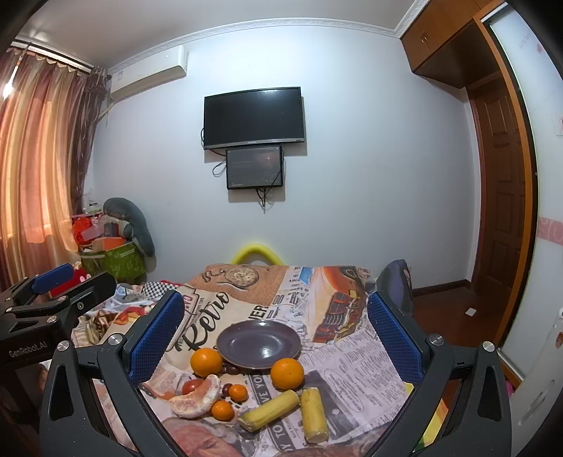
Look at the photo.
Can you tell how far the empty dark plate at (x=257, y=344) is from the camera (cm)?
Approximately 46.7 cm.
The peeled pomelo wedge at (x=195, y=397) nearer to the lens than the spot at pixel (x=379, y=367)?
Yes.
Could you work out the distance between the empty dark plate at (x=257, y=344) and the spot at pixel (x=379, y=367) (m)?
Approximately 0.284 m.
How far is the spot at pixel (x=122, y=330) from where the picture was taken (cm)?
Approximately 43.3 cm.
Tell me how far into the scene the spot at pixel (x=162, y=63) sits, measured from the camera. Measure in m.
Approximately 1.225 m.
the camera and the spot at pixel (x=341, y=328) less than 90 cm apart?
Yes.
